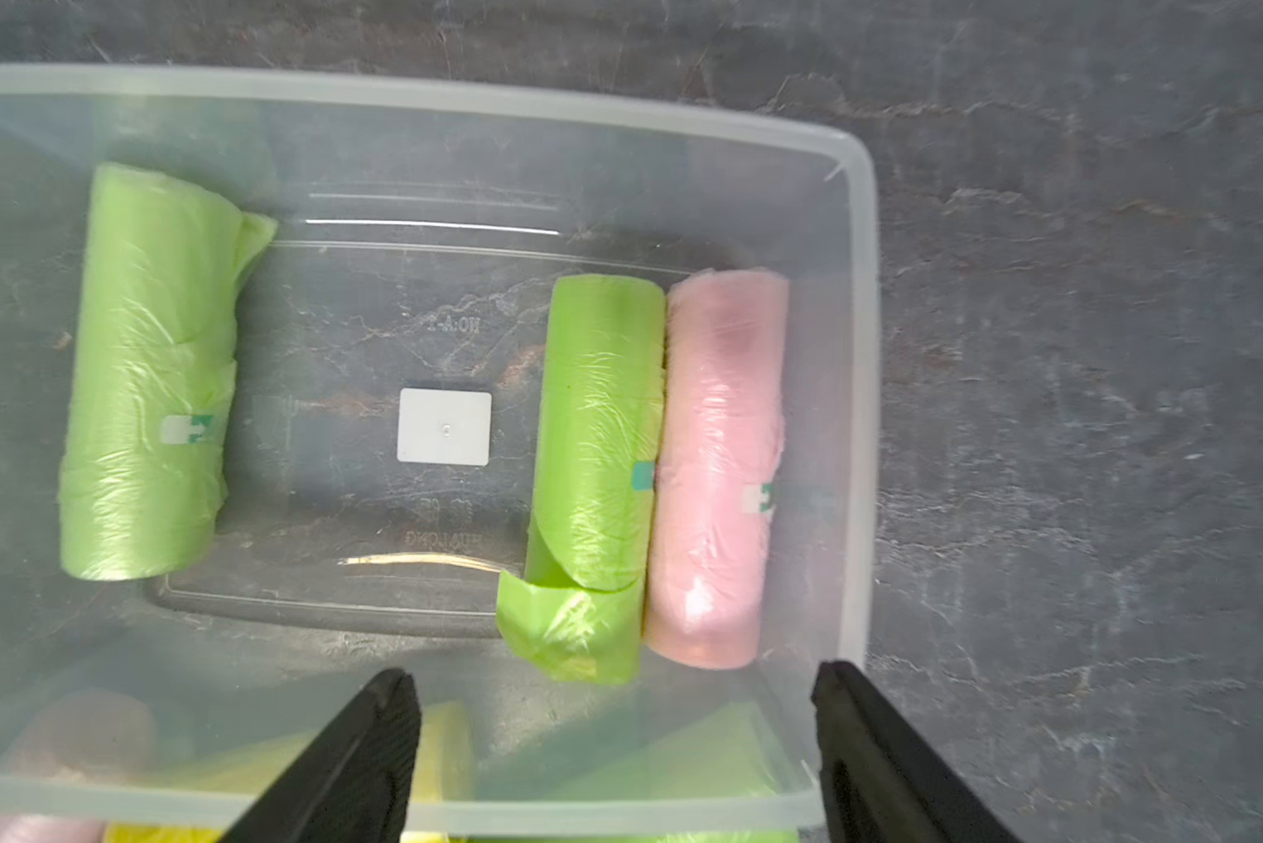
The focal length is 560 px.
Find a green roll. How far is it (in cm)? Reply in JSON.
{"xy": [172, 244], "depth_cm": 20.9}
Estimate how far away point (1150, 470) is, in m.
0.264
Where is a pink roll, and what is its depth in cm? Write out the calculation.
Pixel: (725, 310)
Edges: (658, 463), (775, 472)
Apparent size = √((775 − 658)² + (472 − 463)²) = 117 px
Actual size ≈ 4.5 cm
Depth = focal length × actual size / apparent size = 560 × 4.5 / 117 = 21.5 cm
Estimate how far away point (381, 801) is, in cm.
8.0
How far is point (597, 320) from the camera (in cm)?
20.9
